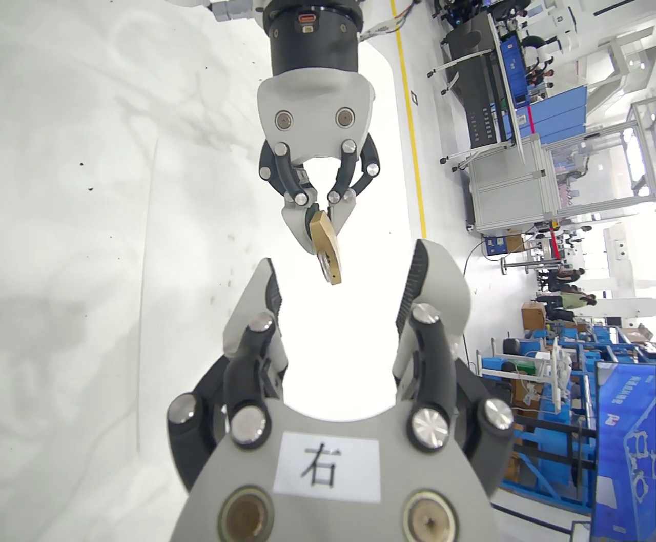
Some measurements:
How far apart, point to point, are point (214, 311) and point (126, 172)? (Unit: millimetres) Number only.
155
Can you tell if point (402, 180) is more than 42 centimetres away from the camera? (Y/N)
Y
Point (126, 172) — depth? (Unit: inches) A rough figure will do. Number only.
8
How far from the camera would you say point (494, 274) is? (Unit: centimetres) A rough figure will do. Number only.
373
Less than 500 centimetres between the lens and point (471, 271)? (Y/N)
Y
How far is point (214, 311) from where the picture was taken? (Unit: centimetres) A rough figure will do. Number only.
25
